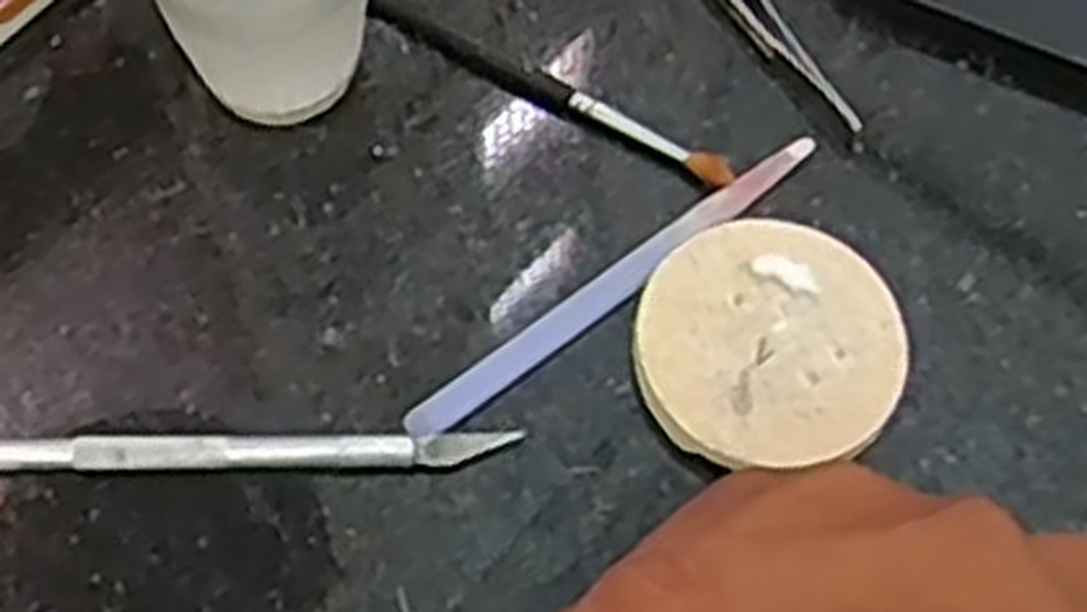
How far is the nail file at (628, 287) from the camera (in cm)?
39.3
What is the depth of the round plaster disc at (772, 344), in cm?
37.9
